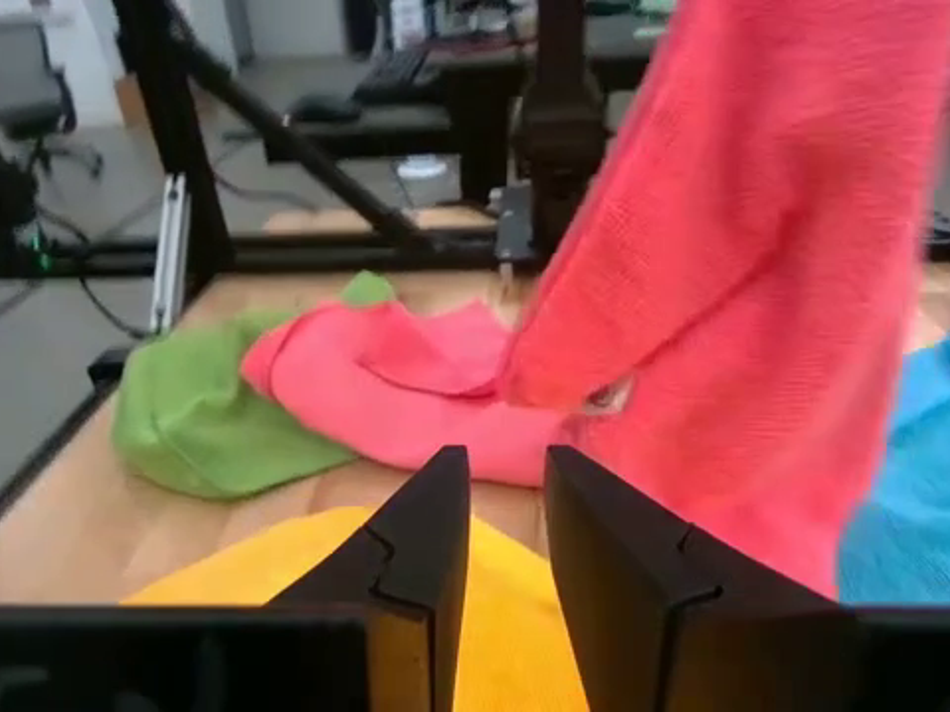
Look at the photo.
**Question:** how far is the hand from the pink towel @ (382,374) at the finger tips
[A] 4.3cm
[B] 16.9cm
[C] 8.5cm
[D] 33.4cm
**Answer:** [D] 33.4cm

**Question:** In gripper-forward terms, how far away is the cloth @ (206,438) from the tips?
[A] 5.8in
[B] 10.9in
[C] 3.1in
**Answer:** [B] 10.9in

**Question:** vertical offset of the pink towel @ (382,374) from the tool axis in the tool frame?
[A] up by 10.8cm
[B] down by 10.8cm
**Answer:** [B] down by 10.8cm

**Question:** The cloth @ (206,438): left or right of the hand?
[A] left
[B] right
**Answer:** [A] left

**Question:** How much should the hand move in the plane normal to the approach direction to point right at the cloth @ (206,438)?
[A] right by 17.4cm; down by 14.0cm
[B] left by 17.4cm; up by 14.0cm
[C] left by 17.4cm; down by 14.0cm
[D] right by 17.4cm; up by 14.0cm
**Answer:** [C] left by 17.4cm; down by 14.0cm

